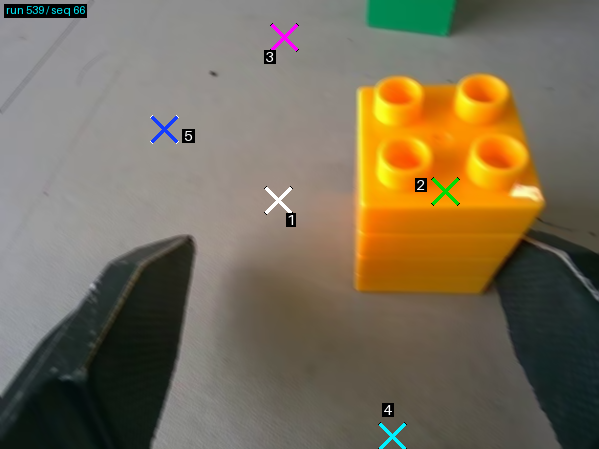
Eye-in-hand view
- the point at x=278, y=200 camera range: 114 mm
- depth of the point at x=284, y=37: 154 mm
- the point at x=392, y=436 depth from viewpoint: 81 mm
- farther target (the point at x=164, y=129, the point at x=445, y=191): the point at x=164, y=129
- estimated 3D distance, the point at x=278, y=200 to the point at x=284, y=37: 75 mm
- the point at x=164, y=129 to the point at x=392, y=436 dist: 109 mm
